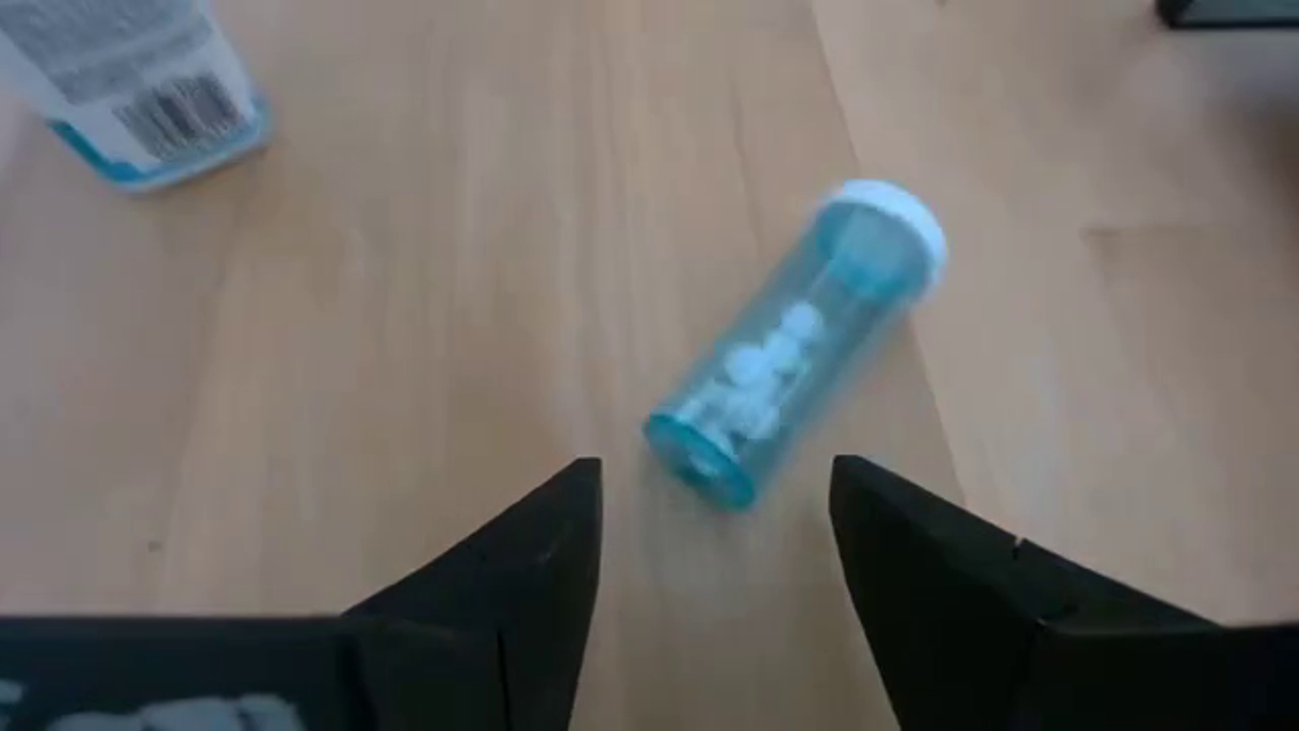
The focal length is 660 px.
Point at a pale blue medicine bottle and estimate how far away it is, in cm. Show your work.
Location: (790, 376)
Edge pixels: (752, 301), (840, 373)
Apparent span = sqrt((840 - 752)**2 + (373 - 301)**2) = 114 px
Real span ~ 2.1 cm
Distance from the camera = focal length * real span / apparent span = 660 * 2.1 / 114 = 12.2 cm
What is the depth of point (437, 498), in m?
0.116
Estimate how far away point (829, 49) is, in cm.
17.3
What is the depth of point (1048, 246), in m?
0.147
